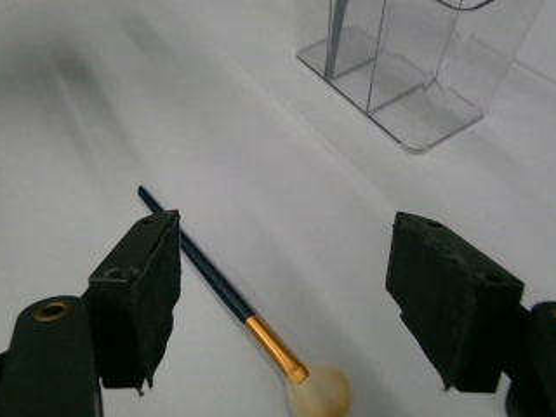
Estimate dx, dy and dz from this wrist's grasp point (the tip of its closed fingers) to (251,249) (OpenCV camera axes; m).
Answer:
(-0.014, 0.015, 0.087)

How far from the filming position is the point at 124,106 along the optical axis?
27.4cm

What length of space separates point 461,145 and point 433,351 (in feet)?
0.578

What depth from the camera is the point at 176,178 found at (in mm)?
231

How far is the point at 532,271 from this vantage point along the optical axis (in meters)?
0.182

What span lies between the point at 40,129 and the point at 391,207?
253 mm

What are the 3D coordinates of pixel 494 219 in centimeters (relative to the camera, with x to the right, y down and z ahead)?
(10.9, 0.6, 19.9)

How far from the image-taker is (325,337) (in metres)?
0.172

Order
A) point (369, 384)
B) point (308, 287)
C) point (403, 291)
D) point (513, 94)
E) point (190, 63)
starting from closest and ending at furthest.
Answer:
point (403, 291)
point (369, 384)
point (308, 287)
point (513, 94)
point (190, 63)

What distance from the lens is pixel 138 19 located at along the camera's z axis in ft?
1.115

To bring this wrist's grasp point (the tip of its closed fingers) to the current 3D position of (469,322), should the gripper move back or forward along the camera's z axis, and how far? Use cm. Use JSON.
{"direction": "back", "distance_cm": 4.1}

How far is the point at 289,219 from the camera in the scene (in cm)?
20.8

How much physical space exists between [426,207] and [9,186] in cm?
26.1

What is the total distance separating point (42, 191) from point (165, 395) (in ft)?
0.516

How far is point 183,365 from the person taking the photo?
0.169 meters

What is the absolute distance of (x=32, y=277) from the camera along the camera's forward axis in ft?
0.656

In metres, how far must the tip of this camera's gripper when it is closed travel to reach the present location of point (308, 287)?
0.081

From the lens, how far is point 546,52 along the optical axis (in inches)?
10.58

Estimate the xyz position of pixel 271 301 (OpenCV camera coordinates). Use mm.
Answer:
(-3, 45, 183)

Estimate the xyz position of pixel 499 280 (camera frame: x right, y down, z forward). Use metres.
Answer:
(0.040, 0.013, 0.071)

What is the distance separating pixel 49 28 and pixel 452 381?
425mm

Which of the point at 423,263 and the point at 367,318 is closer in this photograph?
the point at 423,263

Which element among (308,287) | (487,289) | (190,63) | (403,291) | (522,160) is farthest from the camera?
(190,63)

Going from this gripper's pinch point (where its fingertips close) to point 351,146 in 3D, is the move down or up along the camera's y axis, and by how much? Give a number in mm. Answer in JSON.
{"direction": "up", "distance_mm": 44}

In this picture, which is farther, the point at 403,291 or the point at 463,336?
the point at 403,291

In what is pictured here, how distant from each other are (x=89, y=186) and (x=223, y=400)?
0.155m

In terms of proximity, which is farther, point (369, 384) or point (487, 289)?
point (369, 384)
